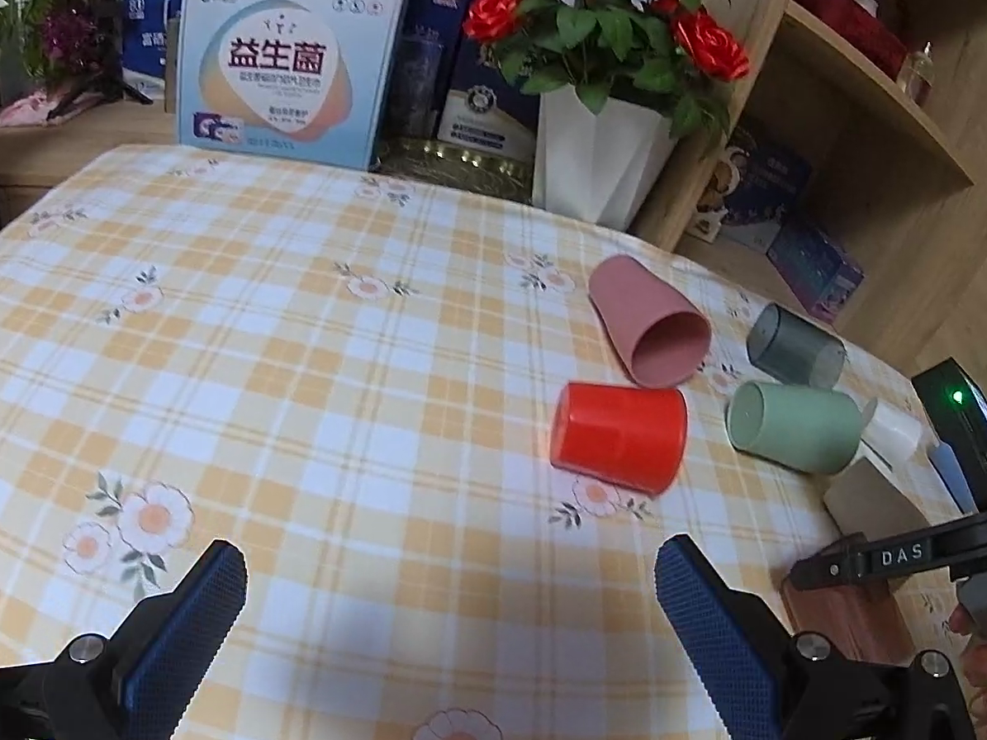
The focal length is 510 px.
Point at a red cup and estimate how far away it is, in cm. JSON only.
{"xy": [623, 437], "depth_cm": 25.8}
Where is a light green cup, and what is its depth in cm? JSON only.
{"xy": [806, 429], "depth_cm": 30.9}
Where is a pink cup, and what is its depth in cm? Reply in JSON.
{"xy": [664, 343], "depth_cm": 38.4}
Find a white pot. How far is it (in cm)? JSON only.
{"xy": [595, 168], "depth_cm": 48.8}
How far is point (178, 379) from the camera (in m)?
0.269
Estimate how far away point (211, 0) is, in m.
0.413
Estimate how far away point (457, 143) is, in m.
0.716
